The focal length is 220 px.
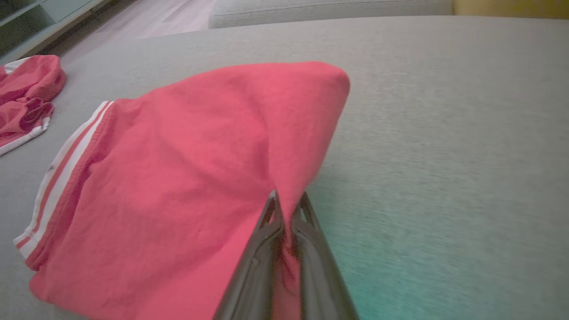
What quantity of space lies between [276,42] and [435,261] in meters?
0.291

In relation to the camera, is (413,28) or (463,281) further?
(413,28)

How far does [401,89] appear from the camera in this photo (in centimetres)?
18.8

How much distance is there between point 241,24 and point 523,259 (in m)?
0.605

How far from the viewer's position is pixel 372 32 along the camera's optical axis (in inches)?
10.09

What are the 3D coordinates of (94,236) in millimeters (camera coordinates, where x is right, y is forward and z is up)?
(-124, 139, -38)

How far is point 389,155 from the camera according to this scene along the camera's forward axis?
0.156 meters

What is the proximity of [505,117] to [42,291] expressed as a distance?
1.174ft

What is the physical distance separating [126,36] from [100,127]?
1958 mm

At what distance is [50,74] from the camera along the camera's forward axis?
330mm

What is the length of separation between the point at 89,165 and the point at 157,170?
6.6 centimetres

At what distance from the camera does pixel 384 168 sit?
0.152 meters

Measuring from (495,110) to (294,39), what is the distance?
226 mm

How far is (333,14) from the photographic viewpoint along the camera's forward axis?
1.454ft

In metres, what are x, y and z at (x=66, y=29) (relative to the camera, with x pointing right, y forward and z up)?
(-1.706, 1.594, 1.163)

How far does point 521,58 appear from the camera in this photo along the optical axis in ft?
0.627

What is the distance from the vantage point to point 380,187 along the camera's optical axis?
0.146 metres

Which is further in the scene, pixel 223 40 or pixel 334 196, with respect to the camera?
pixel 223 40

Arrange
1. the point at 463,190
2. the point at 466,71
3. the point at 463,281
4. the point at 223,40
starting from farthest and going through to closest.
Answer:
the point at 223,40
the point at 466,71
the point at 463,190
the point at 463,281

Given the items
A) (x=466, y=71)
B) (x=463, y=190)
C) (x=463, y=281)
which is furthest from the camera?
(x=466, y=71)

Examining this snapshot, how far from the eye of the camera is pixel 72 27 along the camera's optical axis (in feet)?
5.436

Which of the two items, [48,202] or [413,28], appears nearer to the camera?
[48,202]

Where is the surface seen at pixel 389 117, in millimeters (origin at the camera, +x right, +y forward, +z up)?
(83, 174, 48)
